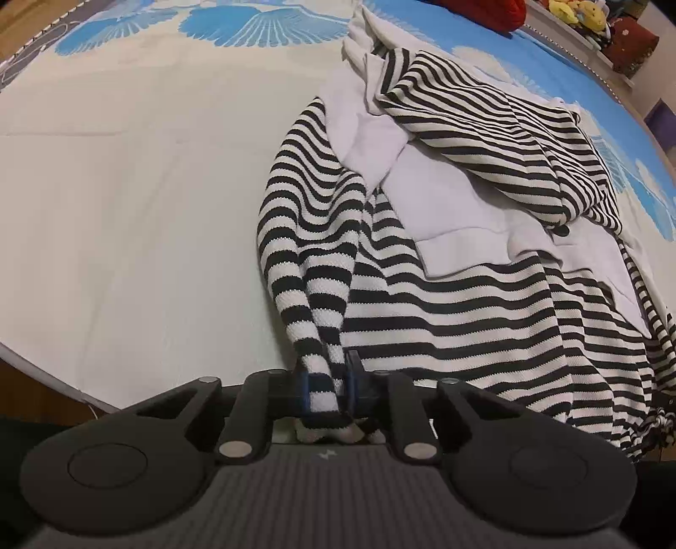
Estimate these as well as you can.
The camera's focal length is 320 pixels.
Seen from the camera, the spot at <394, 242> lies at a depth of 20 cm.
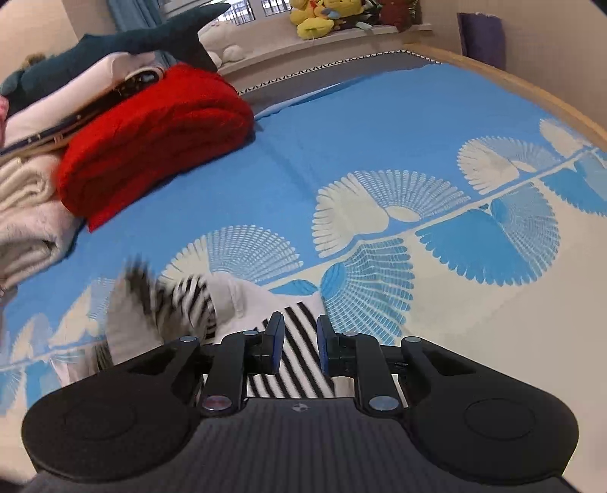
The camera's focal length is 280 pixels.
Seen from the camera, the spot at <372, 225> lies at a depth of 41 cm.
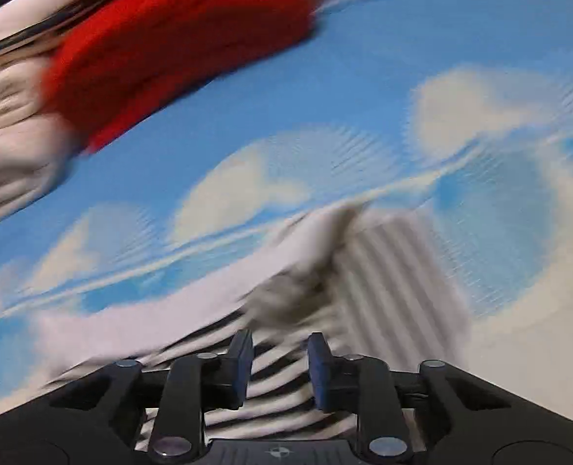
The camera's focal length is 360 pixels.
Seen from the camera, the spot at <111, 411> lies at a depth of 6 cm.
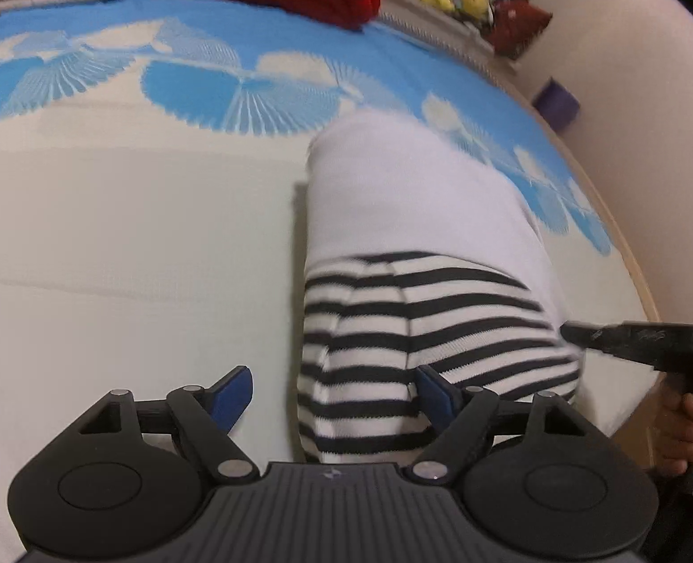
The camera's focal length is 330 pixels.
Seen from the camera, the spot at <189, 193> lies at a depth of 23 cm.
